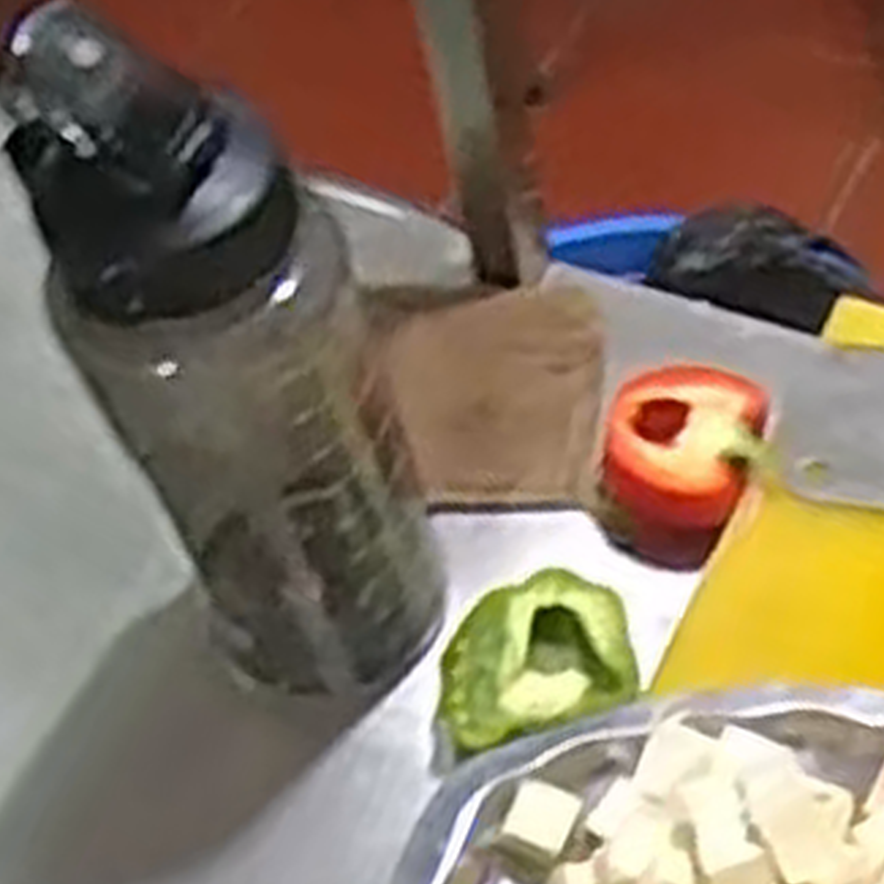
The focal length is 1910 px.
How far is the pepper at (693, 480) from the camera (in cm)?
87.4
